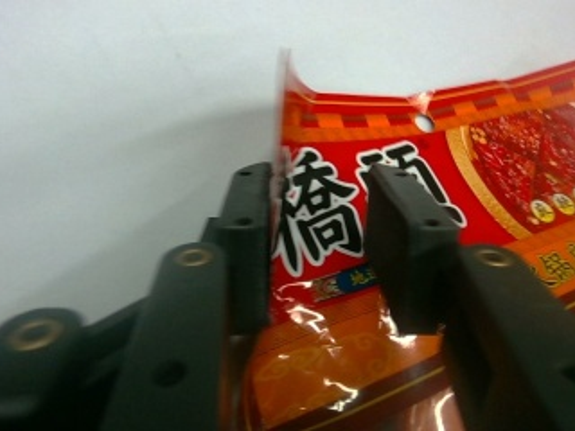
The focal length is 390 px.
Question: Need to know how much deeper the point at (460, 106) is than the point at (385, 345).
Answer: Estimated 5.3cm.

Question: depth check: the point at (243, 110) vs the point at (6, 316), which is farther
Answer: That's the point at (243, 110).

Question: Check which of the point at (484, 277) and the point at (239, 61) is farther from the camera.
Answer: It's the point at (239, 61).

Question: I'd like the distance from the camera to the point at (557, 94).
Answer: Estimated at 15.0cm.

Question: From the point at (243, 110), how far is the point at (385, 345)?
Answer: Around 8.0cm.

